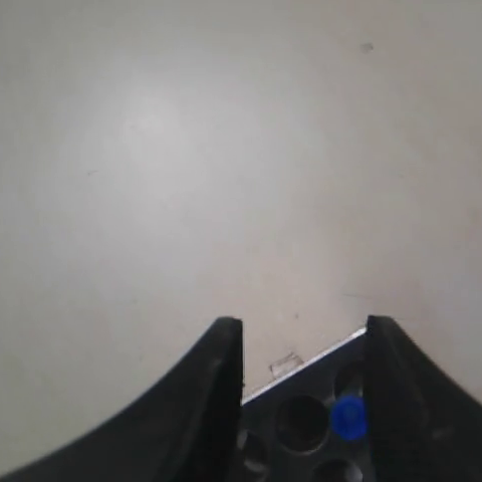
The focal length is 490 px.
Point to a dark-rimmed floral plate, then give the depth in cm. The camera can't see the dark-rimmed floral plate from here.
